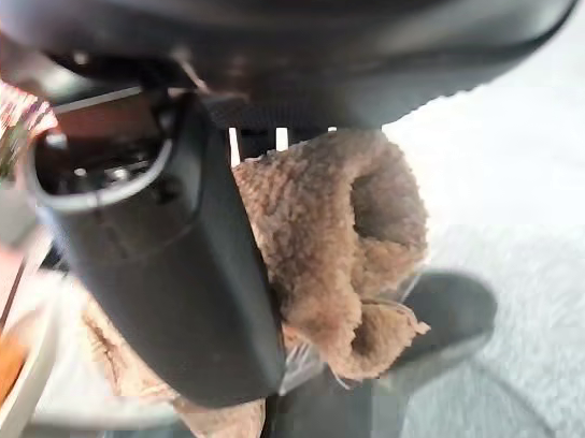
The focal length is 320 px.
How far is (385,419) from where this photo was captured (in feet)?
0.53

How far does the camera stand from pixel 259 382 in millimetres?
87

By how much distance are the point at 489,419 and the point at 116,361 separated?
165mm

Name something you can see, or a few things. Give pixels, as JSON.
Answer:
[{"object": "crumpled brown terry cloth", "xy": [336, 239]}]

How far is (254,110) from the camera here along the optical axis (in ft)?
0.23

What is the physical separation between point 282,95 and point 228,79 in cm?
1.1

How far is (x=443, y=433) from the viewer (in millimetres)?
149

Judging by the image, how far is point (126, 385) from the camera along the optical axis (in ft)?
0.40

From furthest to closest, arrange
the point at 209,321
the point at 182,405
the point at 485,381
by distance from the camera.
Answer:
the point at 485,381
the point at 182,405
the point at 209,321

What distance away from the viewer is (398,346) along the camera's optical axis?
90mm

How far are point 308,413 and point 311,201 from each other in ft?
0.50

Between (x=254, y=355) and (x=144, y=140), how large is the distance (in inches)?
2.28

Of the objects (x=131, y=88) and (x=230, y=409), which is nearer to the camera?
(x=131, y=88)

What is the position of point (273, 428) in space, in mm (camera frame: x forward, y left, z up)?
(180, 11, -118)

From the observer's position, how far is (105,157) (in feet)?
0.19

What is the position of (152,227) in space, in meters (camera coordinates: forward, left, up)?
(0.057, 0.025, -0.001)

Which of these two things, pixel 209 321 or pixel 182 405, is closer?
pixel 209 321

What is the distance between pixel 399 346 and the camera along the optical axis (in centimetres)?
9.1
